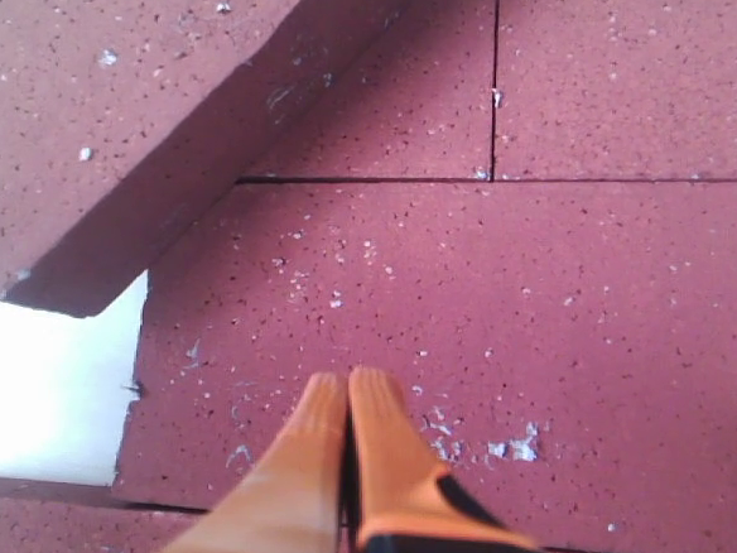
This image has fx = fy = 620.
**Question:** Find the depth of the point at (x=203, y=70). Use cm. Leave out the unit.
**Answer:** 19.9

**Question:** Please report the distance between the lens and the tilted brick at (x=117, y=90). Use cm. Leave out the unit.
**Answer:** 20.3

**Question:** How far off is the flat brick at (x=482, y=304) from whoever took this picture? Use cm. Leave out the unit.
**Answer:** 21.6

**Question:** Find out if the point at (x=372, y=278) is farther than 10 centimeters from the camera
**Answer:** Yes

